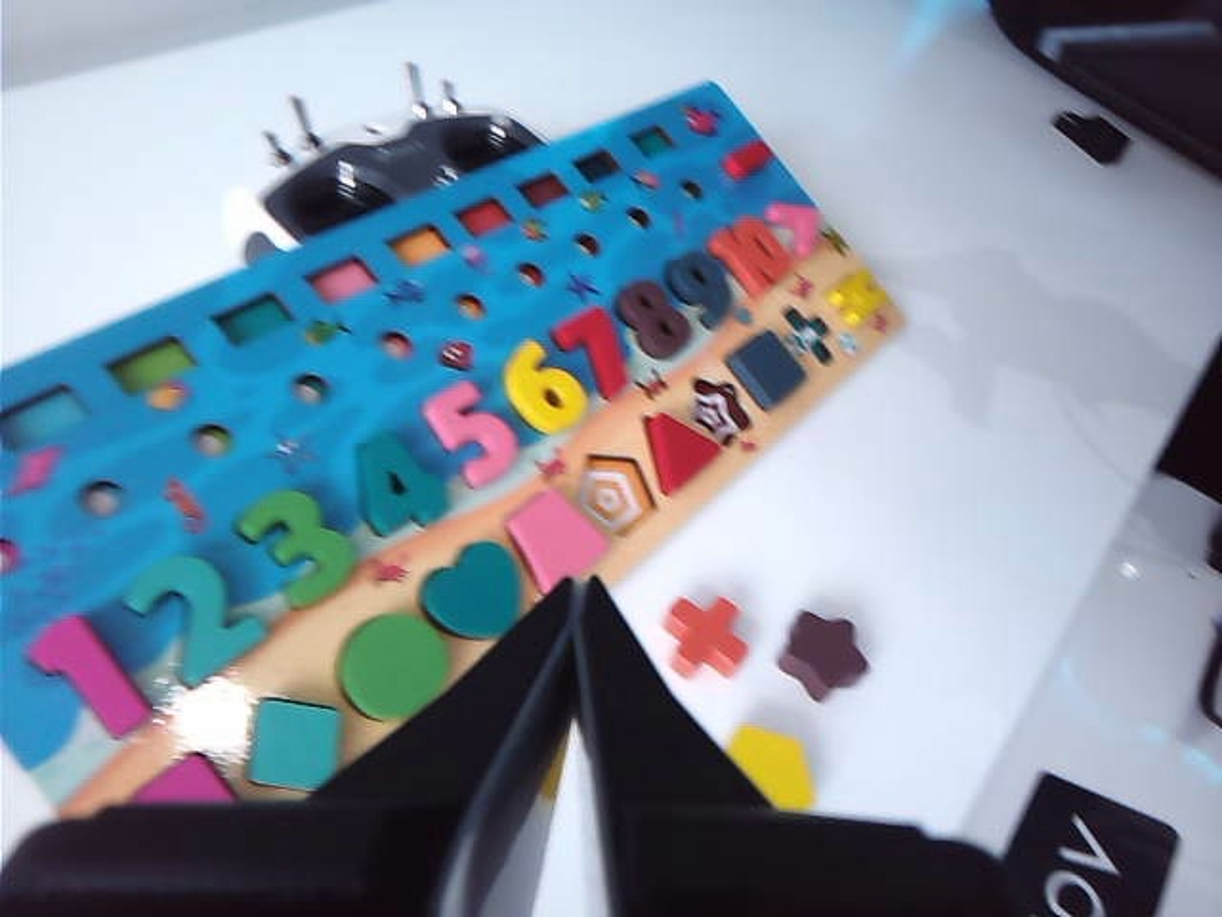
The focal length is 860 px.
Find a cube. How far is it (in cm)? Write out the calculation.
Location: (764, 369)
Edges: (748, 343), (788, 396)
Size in pixels = √((788 - 748)² + (396 - 343)²) = 66 px
Actual size ≈ 3.5 cm
Distance = focal length · actual size / size in pixels = 860 · 3.5 / 66 = 45.6 cm
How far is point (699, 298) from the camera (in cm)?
44.7
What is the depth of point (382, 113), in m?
0.524
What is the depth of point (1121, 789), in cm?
42.0
